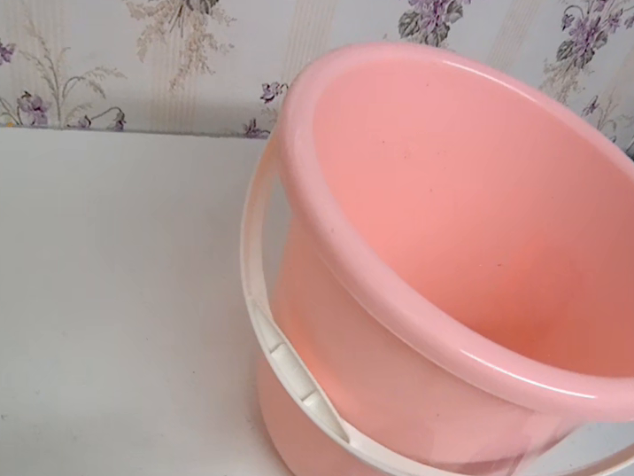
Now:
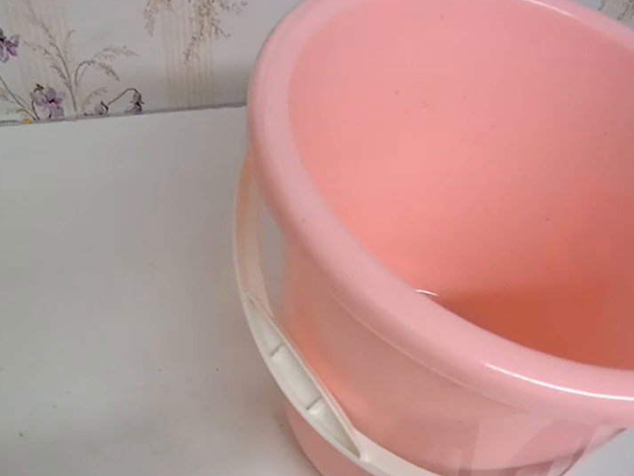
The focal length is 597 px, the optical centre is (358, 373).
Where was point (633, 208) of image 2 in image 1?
[571, 259]
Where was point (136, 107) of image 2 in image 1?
[119, 125]
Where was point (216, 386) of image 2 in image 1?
[193, 388]
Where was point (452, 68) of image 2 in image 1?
[430, 127]
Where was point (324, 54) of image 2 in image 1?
[335, 101]
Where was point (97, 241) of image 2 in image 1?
[81, 244]
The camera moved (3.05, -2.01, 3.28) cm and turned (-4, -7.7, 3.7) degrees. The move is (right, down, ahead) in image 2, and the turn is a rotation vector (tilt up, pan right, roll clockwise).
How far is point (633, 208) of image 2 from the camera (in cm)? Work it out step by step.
In image 1: (571, 259)
Lens distortion: small, but non-square pixels can throw off triangulation
Depth ≈ 29.4 cm
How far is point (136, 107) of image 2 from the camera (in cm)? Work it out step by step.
In image 1: (119, 125)
Lens distortion: small, but non-square pixels can throw off triangulation
Depth ≈ 47.9 cm
